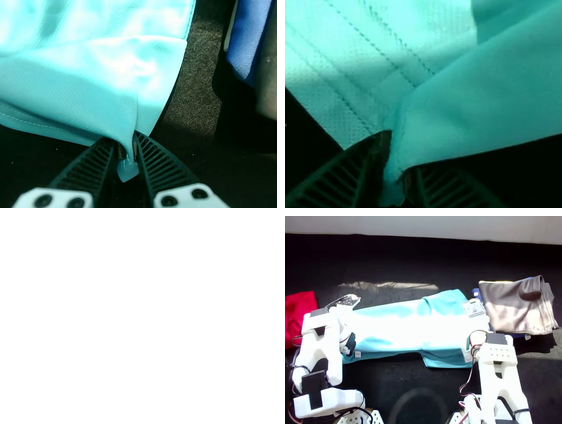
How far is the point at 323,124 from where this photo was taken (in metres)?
0.13

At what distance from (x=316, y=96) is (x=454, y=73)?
1.80 inches

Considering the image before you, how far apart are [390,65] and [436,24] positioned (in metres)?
0.02

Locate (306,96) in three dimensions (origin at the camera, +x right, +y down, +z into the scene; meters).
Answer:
(-0.039, -0.002, 0.124)

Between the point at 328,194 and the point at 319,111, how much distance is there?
3.7 centimetres

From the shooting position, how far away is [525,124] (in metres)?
0.13

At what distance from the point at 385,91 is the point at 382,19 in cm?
2.4

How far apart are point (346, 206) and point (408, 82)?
46 mm

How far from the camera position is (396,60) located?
0.12 m

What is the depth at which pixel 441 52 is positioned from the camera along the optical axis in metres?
0.12

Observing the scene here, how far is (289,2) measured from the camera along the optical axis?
0.360ft

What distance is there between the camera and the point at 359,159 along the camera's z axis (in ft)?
0.38

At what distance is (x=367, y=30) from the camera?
0.12 m

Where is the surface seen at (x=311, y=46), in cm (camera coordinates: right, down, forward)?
(-3.5, -1.8, 11.6)

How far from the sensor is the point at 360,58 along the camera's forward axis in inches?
4.70

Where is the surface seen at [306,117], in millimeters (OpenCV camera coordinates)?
(-40, 5, 130)

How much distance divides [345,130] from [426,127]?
0.03 m

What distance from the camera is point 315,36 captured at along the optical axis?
0.377ft
